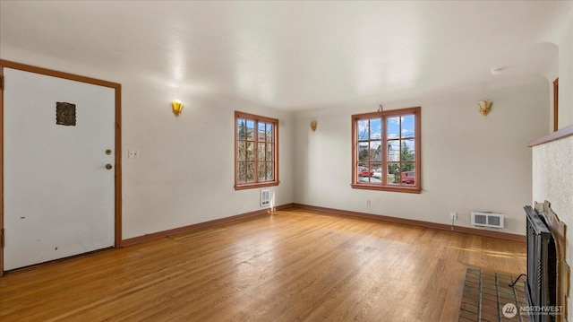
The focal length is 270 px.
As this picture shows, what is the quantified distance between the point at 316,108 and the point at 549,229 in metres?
4.73

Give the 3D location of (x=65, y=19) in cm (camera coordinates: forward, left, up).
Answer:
(213, 178, 114)

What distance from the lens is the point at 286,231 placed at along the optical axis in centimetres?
428

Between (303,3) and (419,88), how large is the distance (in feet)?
9.70

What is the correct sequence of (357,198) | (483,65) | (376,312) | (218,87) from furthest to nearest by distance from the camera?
(357,198) > (218,87) > (483,65) > (376,312)

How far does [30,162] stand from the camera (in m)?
2.84

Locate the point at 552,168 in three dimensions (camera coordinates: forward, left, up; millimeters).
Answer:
(1494, -1502, -40)

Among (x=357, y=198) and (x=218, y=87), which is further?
(x=357, y=198)

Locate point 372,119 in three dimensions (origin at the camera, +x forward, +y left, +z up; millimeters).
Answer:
(5340, -1723, 830)

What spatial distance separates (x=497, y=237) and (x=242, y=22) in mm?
4582

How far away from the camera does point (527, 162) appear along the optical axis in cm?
378

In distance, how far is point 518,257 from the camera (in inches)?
125

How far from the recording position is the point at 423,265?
2.94m

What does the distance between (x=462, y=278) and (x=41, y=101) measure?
15.7ft

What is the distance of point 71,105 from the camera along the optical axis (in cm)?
311

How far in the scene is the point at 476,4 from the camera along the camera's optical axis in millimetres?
1933

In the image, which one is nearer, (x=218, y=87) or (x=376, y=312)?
(x=376, y=312)

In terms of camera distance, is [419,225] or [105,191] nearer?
[105,191]

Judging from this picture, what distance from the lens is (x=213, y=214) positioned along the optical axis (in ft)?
15.4

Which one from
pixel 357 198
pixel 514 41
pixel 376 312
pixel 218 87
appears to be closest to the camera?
pixel 376 312

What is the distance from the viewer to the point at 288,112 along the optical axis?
6.31 metres

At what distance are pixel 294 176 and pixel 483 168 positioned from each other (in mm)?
3733

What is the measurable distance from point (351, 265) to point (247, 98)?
3.35 m
